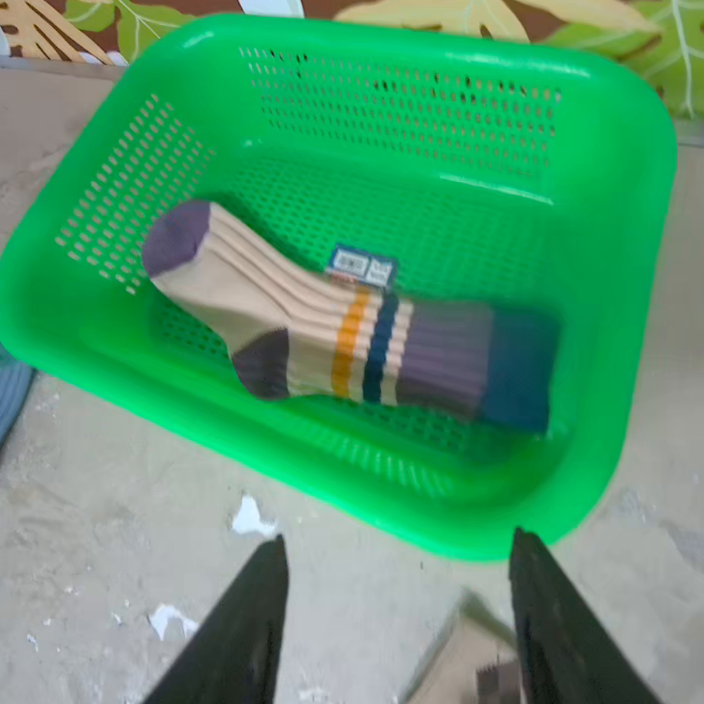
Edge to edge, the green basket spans 26.6 cm.
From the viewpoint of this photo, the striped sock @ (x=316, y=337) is 32.1 cm away.
